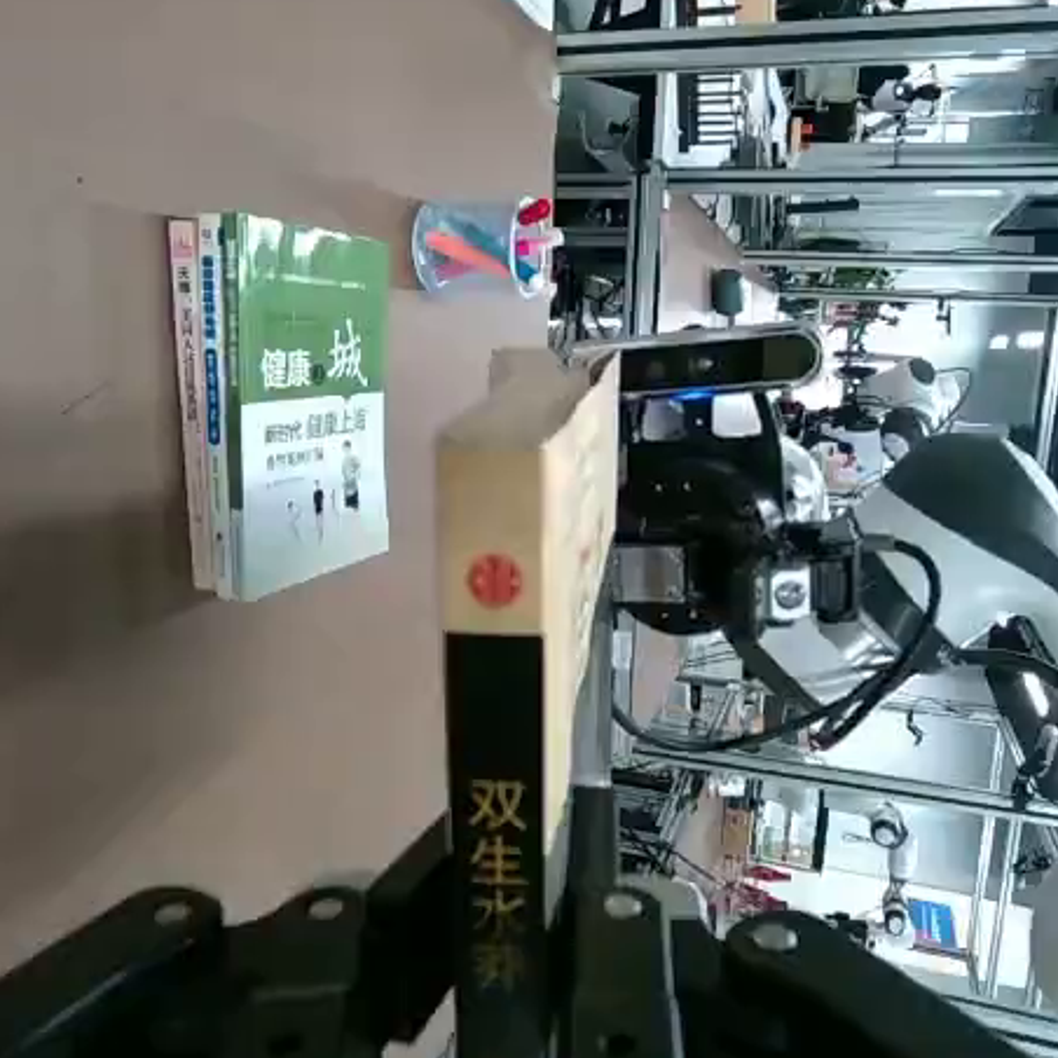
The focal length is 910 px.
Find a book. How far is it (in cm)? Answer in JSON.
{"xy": [303, 298], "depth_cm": 59.7}
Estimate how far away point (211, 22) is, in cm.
55.0
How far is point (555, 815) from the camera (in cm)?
10.9
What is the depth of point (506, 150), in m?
1.003
